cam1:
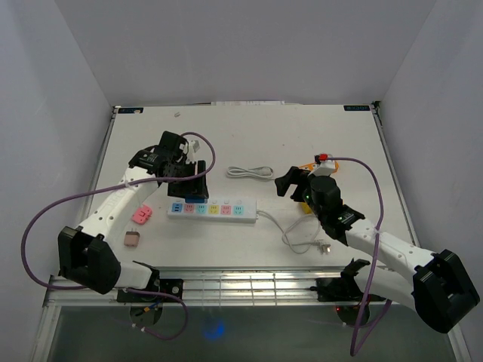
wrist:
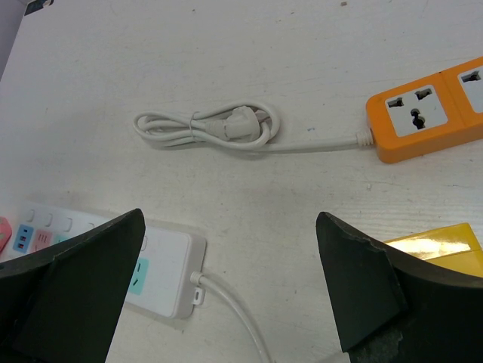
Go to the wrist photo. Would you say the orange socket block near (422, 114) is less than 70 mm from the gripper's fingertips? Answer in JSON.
{"result": false}

